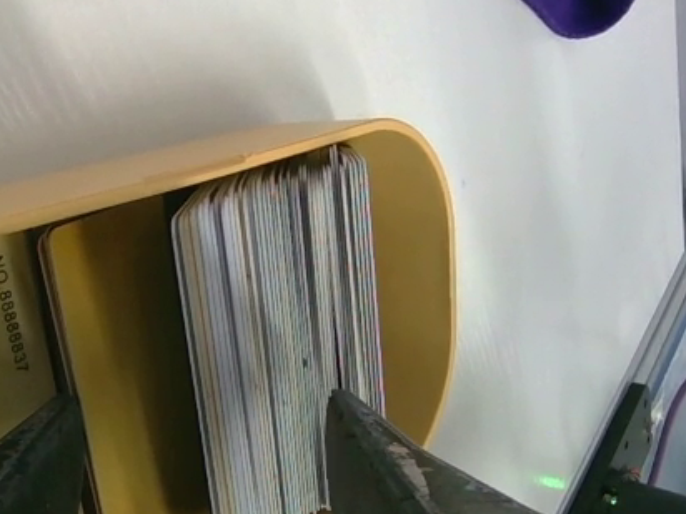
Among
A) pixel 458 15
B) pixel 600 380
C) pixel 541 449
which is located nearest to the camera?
pixel 458 15

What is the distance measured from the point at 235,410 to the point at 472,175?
7.32 inches

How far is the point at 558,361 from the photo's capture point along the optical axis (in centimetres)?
42.2

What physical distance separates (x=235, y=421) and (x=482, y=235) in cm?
19.5

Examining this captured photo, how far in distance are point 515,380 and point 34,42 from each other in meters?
0.29

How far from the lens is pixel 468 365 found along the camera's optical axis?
0.33 m

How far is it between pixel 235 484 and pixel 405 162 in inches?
3.66

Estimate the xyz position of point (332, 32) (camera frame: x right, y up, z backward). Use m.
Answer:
(-0.004, 0.067, -0.223)

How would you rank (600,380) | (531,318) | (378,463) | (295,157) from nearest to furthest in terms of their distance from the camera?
1. (378,463)
2. (295,157)
3. (531,318)
4. (600,380)

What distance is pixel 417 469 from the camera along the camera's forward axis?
9.9 centimetres

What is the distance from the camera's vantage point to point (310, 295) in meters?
0.16

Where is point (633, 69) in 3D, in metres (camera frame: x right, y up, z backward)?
(0.161, 0.106, -0.453)

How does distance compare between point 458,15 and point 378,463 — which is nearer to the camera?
point 378,463

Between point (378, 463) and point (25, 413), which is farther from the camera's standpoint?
point (25, 413)

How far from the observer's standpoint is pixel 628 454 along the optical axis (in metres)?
0.53

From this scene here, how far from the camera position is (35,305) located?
0.436ft

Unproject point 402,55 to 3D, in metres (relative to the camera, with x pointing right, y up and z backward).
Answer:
(0.018, 0.068, -0.256)

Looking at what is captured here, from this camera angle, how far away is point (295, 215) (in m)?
0.15

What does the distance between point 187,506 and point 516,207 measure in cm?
23.2

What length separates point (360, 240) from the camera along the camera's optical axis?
166 mm

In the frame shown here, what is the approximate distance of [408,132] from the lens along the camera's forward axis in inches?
7.16

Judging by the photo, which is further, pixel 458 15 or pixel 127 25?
pixel 458 15

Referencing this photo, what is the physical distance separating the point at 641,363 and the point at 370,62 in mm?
396
